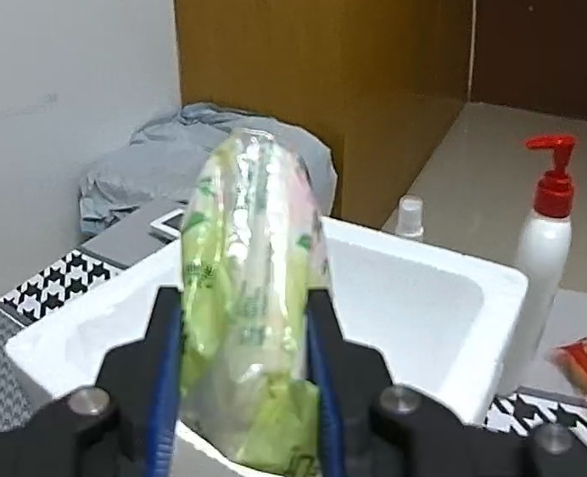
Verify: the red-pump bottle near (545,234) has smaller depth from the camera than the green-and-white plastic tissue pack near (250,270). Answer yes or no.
no
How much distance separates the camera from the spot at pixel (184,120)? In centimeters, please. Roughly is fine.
163 centimeters
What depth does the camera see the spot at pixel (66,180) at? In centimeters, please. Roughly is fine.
132 centimeters
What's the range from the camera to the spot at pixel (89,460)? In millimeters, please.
71 millimeters
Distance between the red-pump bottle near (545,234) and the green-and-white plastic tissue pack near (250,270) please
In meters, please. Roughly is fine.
0.27 meters
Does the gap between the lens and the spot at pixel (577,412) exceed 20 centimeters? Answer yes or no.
yes
